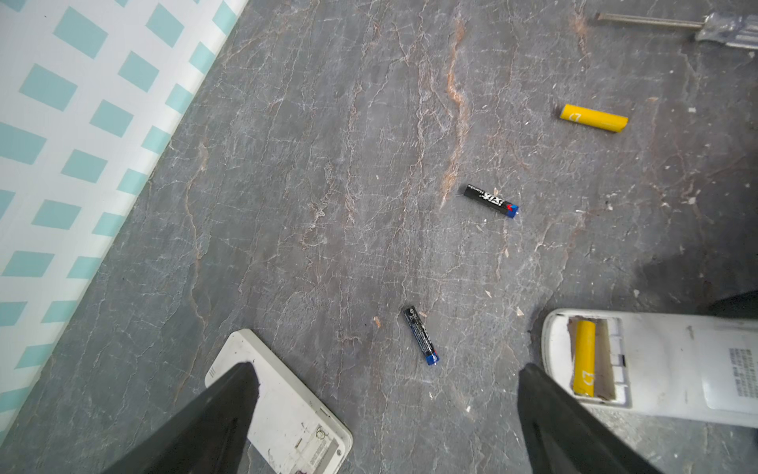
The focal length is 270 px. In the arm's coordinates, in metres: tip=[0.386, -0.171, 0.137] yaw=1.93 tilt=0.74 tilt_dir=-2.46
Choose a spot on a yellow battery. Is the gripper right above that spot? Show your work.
Yellow battery: pixel (612, 122)
Spot straight below the gripper: (423, 334)
Error right in the picture ≈ 0.147 m
Error up in the picture ≈ 0.146 m
Picture right, in the arm's axes = (cos(yaw), sin(yaw)) = (cos(1.93), sin(1.93)) = (-0.352, 0.936)
Picture up, in the arm's axes = (-sin(yaw), cos(yaw)) = (-0.936, -0.352)
Move = error right × picture right + error up × picture up = 0.147 × (-0.352, 0.936) + 0.146 × (-0.936, -0.352) = (-0.188, 0.086) m
Goal = tip + move = (0.386, -0.171) + (-0.188, 0.086) = (0.198, -0.085) m
Length of the move = √((-0.188)² + 0.086²) = 0.207 m
Lined up (within 0.02 m)? 0.207 ≥ 0.02, so no
